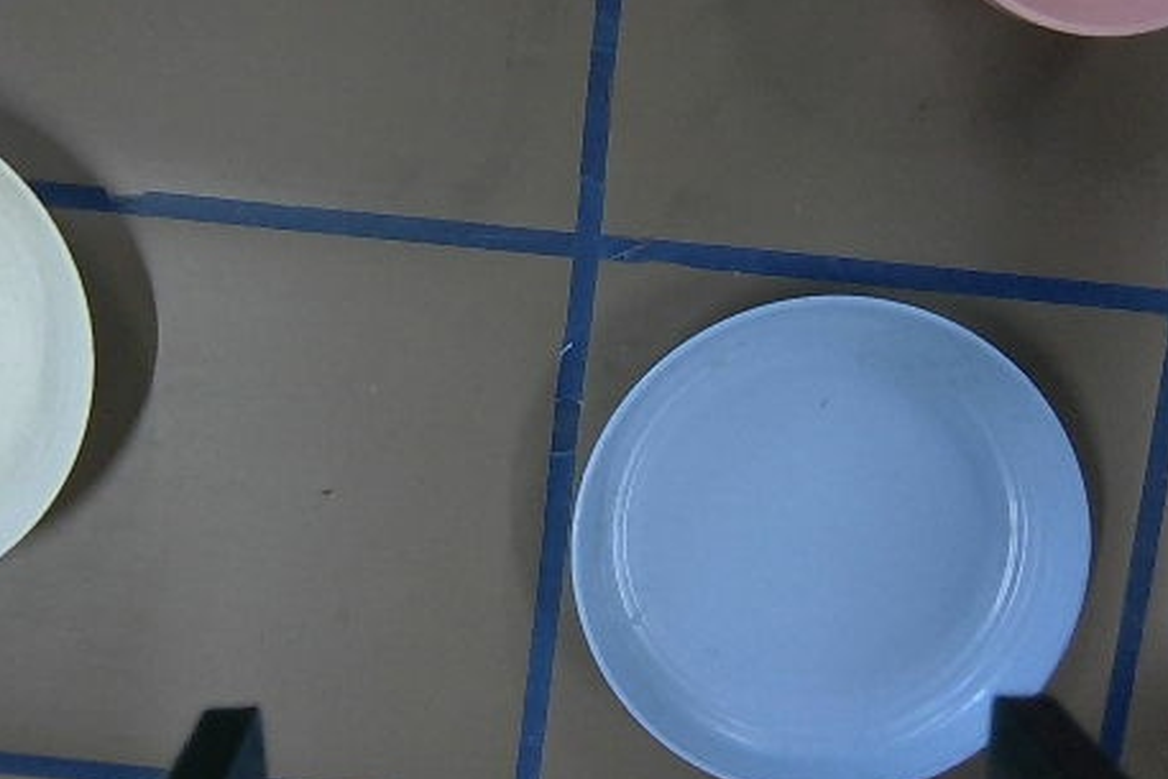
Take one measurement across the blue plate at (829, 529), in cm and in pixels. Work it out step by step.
Actual size ~ 20.3 cm
Edges: (646, 727), (1011, 363)
Apparent size = sqrt((1011 - 646)**2 + (727 - 363)**2) = 515 px
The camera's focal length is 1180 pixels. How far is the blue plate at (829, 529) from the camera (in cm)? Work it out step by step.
Depth = focal length * actual size / apparent size = 1180 * 20.3 / 515 = 46.5 cm
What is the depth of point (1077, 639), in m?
0.488
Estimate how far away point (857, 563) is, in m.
0.482
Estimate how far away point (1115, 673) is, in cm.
48.9
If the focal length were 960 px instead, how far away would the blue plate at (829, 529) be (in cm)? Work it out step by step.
Depth = focal length * actual size / apparent size = 960 * 20.3 / 515 = 37.8 cm
